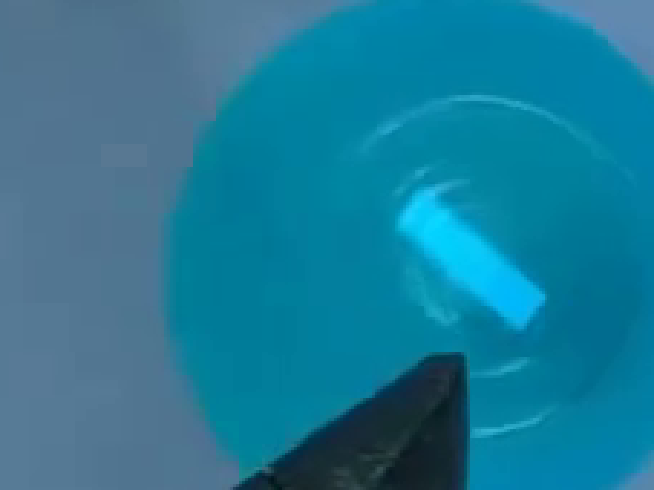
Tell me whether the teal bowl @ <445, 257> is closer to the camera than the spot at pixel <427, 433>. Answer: no
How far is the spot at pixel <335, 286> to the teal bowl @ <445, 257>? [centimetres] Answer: Close to 3.0 centimetres.
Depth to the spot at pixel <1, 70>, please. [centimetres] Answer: 30.0 centimetres.
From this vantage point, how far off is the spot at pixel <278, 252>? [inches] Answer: I'd estimate 10.0 inches.
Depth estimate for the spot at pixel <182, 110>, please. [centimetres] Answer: Around 28.3 centimetres.
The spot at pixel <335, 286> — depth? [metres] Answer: I'd say 0.256 metres.
